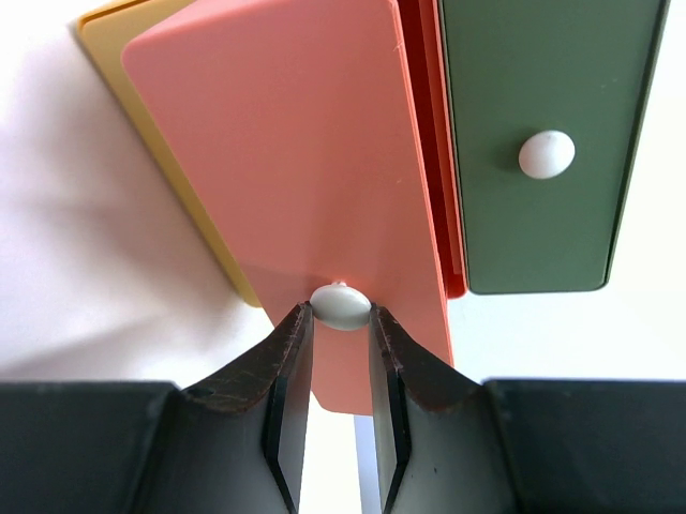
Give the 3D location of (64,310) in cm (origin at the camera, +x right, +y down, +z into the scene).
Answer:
(-10.5, 2.1, 16.0)

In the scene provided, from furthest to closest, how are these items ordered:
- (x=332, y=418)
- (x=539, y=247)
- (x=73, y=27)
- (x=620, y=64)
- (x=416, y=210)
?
(x=332, y=418)
(x=539, y=247)
(x=73, y=27)
(x=620, y=64)
(x=416, y=210)

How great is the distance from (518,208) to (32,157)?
202mm

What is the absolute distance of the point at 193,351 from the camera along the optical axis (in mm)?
232

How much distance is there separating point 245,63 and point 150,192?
13.2cm

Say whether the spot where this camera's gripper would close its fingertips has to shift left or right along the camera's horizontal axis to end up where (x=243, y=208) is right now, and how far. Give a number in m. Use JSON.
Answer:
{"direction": "left", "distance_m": 0.030}

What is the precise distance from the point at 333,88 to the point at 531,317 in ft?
1.615

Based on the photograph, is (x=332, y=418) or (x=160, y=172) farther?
(x=332, y=418)

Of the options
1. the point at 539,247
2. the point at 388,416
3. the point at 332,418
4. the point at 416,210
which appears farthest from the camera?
the point at 332,418

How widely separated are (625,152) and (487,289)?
97 mm

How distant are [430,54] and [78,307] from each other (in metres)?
0.169

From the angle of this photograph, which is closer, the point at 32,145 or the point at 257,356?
the point at 257,356

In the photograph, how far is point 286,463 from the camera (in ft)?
0.286

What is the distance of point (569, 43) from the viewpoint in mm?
147

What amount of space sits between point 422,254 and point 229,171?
0.063 meters

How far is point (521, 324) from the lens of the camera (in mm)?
519

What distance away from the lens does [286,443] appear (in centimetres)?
8.7

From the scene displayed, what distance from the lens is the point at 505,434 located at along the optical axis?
3.2 centimetres

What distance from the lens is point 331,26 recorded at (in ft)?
0.296

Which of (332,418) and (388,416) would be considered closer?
(388,416)

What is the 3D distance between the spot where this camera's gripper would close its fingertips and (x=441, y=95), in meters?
0.096

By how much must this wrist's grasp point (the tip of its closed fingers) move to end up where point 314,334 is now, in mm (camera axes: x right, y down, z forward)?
(-10, 11, 18)

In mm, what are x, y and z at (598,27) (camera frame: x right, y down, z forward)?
(88, -78, 142)

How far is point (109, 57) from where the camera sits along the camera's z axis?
176 millimetres

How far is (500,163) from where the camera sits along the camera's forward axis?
184 mm

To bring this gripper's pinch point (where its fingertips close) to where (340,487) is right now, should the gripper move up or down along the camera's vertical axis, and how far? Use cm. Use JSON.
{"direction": "down", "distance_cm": 22.7}

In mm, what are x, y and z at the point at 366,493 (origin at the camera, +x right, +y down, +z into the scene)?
(37, 324, 571)
